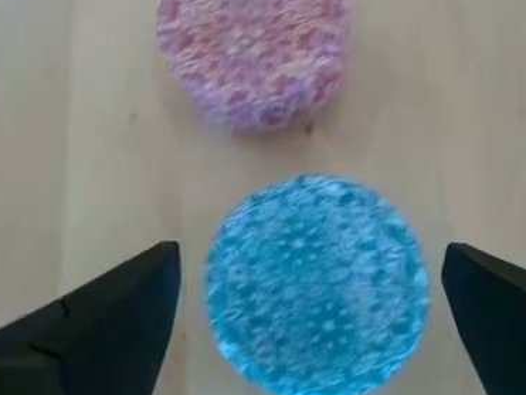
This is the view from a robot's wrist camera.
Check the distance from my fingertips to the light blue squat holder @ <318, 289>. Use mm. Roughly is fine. 6 mm.
